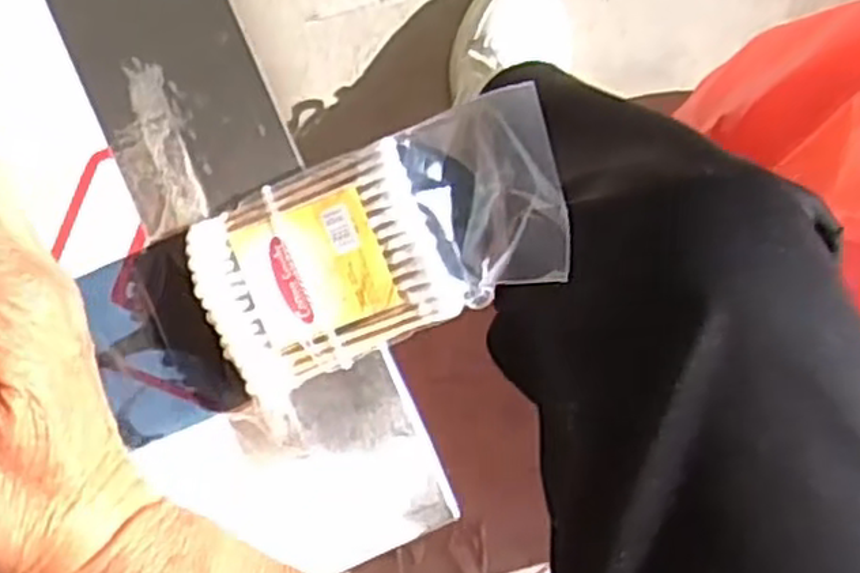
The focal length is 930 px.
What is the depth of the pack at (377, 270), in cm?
30.0
